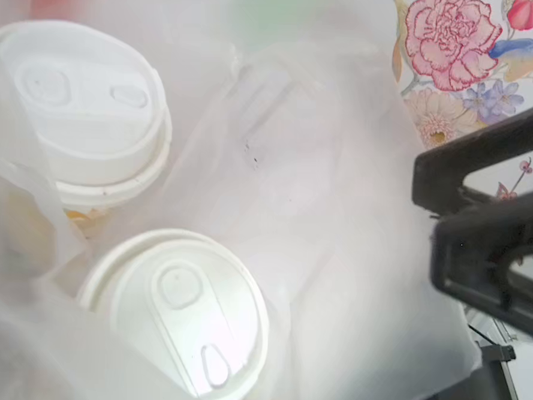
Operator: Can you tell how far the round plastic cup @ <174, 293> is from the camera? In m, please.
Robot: 0.153 m from the camera.
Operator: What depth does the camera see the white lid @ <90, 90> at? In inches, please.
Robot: The white lid @ <90, 90> sits about 6.6 in away.
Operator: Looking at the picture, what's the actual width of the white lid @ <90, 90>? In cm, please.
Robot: 5.4 cm, roughly.
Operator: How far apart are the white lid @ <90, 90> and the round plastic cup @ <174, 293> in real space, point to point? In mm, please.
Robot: It's about 87 mm.
